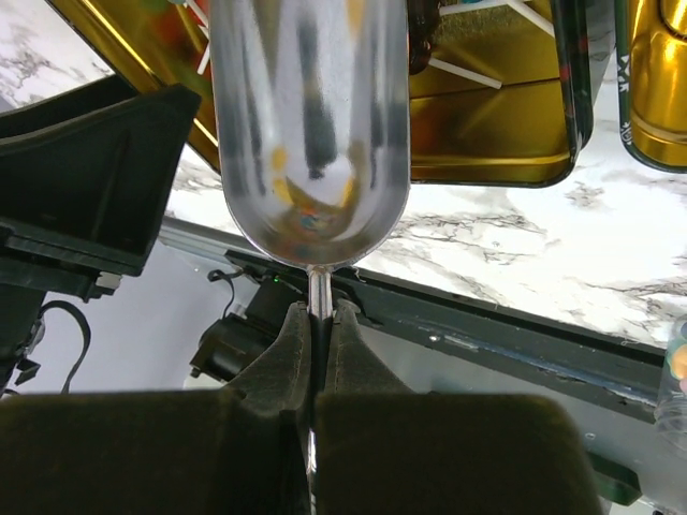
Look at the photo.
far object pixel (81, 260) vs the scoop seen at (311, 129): pixel (81, 260)
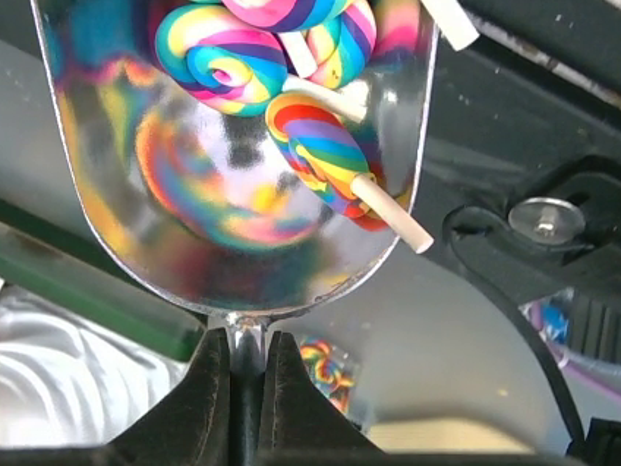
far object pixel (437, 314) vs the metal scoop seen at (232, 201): pixel (437, 314)
